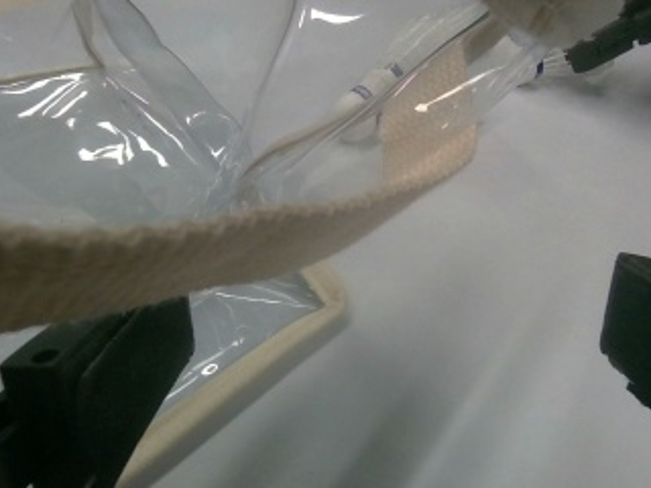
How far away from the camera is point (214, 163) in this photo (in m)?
0.235

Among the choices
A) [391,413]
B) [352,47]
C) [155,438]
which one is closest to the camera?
[155,438]

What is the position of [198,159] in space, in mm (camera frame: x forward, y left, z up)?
(237, 67, 45)

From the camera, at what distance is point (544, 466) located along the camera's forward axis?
14.5cm

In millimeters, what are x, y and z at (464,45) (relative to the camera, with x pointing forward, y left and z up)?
(108, -35, 50)

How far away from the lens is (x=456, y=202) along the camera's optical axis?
0.762 feet

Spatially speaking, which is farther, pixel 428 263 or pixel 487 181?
pixel 487 181

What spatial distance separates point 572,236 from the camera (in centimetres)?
22.3

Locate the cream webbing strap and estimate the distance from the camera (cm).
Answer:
(173, 245), 3.9 cm

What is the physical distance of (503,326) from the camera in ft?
0.597

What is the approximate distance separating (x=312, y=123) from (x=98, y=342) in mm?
221

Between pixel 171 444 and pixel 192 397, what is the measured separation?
14 millimetres

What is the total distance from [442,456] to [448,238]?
0.103 m

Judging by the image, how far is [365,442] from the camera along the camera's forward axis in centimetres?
14.5

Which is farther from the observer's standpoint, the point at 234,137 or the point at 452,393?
the point at 234,137

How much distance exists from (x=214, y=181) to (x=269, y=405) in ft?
0.392

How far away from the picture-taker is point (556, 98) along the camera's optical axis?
32.1 cm

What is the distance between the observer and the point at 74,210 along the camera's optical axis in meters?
0.203
